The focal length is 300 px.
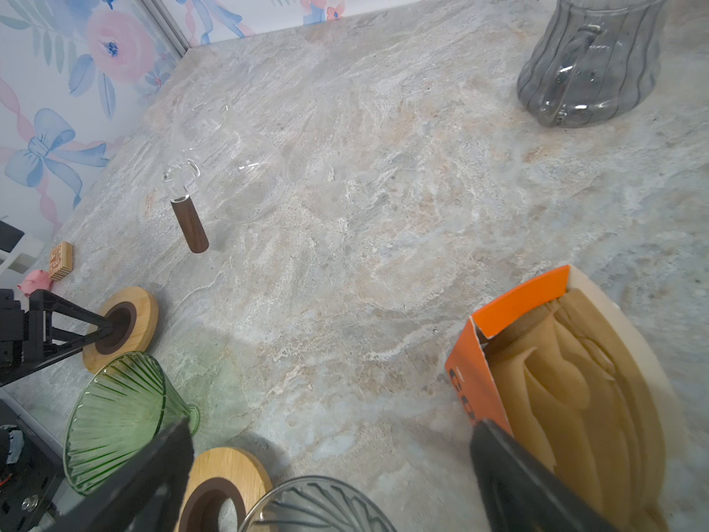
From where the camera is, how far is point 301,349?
0.29 m

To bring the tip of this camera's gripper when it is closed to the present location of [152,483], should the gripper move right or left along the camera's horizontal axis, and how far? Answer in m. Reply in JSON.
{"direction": "left", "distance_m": 0.037}

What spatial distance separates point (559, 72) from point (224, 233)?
0.38 metres

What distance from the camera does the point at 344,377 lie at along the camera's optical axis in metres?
0.27

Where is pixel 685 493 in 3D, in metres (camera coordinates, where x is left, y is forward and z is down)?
(-0.188, 0.186, 0.121)

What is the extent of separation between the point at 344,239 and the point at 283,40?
0.46m

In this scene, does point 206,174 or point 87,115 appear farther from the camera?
point 87,115

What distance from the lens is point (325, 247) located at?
331 millimetres

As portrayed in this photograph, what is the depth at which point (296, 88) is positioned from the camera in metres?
0.48

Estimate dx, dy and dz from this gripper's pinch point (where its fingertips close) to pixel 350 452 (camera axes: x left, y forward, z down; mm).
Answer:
(-4, 146, 90)

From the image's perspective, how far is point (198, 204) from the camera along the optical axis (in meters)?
0.42

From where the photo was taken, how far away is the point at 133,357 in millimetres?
242

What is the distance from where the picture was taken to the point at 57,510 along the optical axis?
284mm

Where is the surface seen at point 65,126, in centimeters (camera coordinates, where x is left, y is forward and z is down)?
(57.4, 54.9, -26.1)

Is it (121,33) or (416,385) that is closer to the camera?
(416,385)

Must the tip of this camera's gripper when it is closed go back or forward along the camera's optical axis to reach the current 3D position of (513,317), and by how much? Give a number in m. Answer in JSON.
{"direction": "forward", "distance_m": 0.057}

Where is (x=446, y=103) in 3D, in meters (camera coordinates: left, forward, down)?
(-0.110, 0.373, -0.186)

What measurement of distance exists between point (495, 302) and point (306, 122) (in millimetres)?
385

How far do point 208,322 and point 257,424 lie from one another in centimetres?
12.6

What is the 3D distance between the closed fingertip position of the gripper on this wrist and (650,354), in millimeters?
143

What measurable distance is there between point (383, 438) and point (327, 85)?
0.45m

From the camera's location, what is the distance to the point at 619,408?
142 mm

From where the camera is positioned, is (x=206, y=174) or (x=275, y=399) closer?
(x=275, y=399)

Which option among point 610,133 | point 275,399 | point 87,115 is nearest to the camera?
point 275,399

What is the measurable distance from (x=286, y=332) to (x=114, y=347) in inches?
8.02

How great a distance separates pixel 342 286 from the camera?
1.001 ft

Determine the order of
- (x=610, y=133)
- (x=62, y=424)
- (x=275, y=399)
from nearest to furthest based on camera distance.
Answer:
(x=275, y=399)
(x=610, y=133)
(x=62, y=424)
